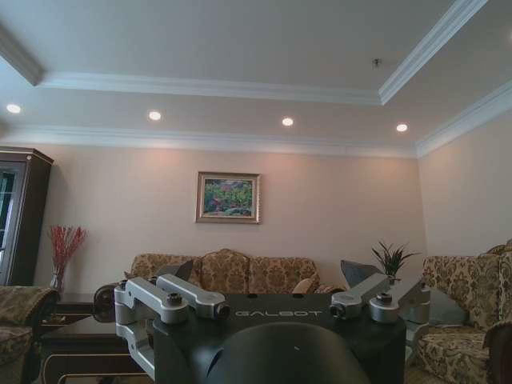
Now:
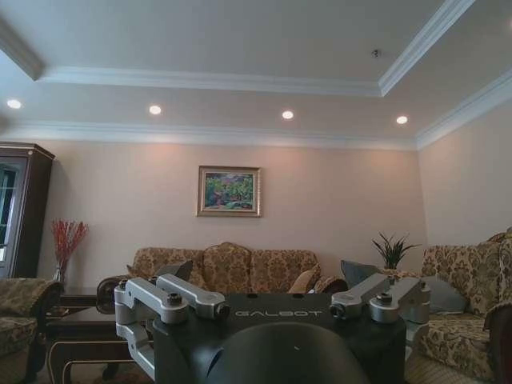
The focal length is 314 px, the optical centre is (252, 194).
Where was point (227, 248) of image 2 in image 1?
[226, 255]
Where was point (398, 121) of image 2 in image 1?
[398, 128]
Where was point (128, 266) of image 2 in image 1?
[125, 273]
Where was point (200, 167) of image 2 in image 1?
[199, 173]
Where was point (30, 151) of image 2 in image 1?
[29, 156]
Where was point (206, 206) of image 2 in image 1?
[204, 212]
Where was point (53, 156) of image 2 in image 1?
[52, 161]
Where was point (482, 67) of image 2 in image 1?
[482, 77]
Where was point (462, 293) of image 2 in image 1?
[461, 305]
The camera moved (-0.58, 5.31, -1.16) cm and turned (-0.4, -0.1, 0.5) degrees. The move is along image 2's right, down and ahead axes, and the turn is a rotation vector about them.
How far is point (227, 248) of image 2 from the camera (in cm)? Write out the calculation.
Match in image 1: (226, 255)
Lens distortion: small
With the camera's turn undone = (226, 255) rotated by (0.4, 0.1, -0.5) degrees = (227, 253)
Shift in y = 253 − 248 = 5 px, too small to triangulate
Estimated depth ≈ 364.1 cm
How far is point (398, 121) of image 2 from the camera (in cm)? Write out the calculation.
Match in image 1: (398, 128)
Lens distortion: small
With the camera's turn undone = (398, 128) rotated by (0.4, 0.1, -0.5) degrees = (398, 124)
Shift in y = 124 − 121 = 3 px, too small to triangulate
Estimated depth ≈ 391.9 cm
